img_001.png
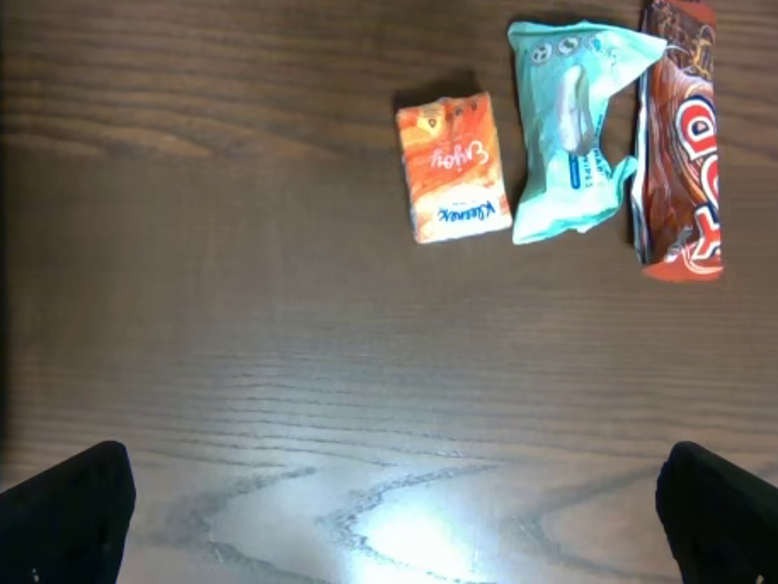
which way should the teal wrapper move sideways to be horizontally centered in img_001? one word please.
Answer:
Left
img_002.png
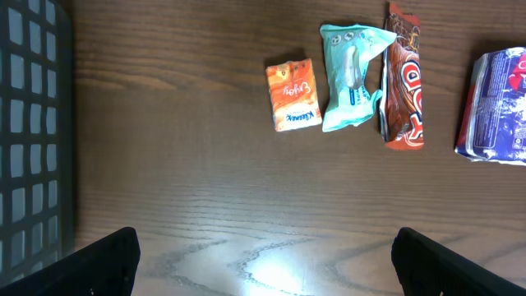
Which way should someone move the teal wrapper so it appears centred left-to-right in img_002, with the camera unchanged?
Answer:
Left
